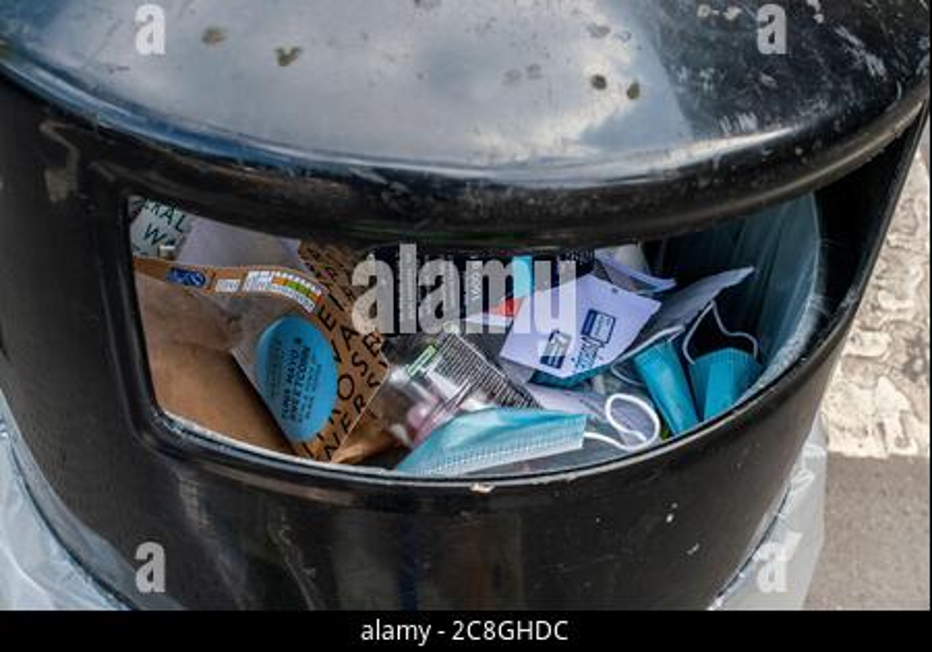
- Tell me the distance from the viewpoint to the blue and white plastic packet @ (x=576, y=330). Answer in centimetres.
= 132.4
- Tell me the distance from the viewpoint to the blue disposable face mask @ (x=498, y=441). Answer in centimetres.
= 123.4
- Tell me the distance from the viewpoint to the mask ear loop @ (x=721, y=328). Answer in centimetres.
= 139.8
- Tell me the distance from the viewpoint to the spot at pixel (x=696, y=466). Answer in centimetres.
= 119.6
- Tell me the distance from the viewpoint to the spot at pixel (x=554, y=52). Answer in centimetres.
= 106.8
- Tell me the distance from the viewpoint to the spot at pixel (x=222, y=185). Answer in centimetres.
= 103.5
